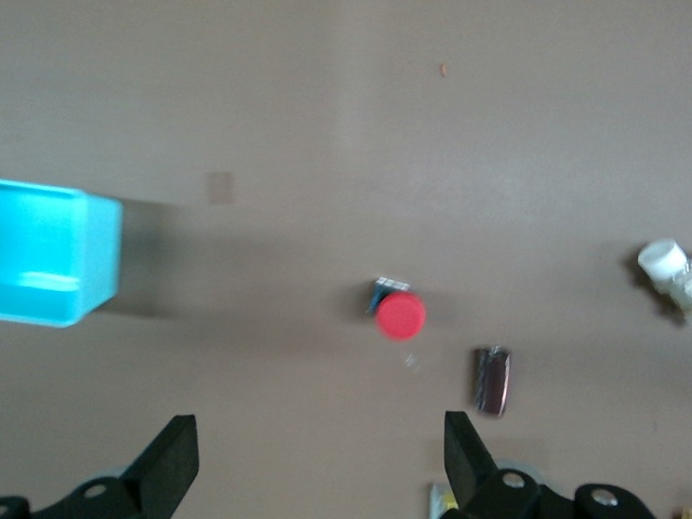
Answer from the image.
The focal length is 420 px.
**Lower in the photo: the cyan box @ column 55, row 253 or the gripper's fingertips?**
In the photo, the gripper's fingertips appear lower than the cyan box @ column 55, row 253.

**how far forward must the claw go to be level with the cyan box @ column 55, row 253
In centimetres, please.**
22.8cm ahead.

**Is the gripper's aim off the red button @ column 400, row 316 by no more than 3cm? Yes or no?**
No

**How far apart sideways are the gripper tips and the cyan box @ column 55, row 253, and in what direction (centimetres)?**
My estimate is 26.4cm left.

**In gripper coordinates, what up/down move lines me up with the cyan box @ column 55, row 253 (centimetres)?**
It's 5.2cm up in the gripper's frame.

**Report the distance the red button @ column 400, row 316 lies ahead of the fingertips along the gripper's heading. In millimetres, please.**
About 168mm.

